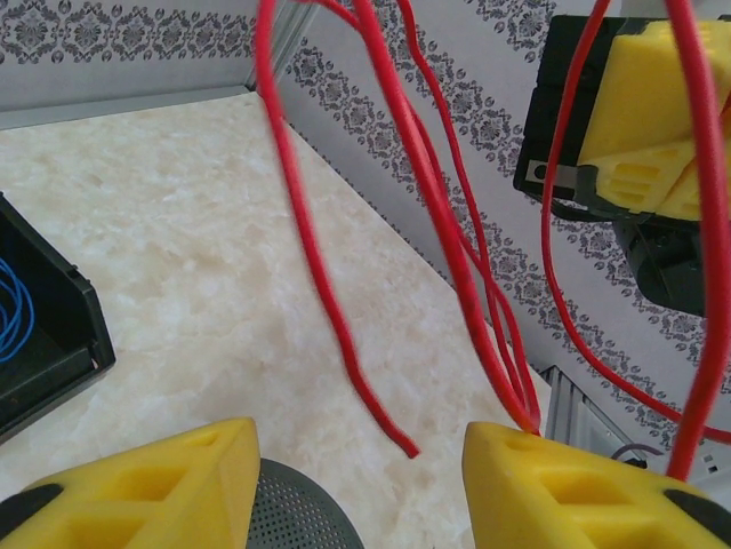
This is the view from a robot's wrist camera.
which farther the point at (684,164) vs the point at (198,395) = The point at (198,395).
the point at (66,200) distance from viewpoint = 43.0 cm.
the point at (272,152) camera depth = 68.1 cm.
dist the point at (704,520) to the point at (174,148) = 60.5 cm.
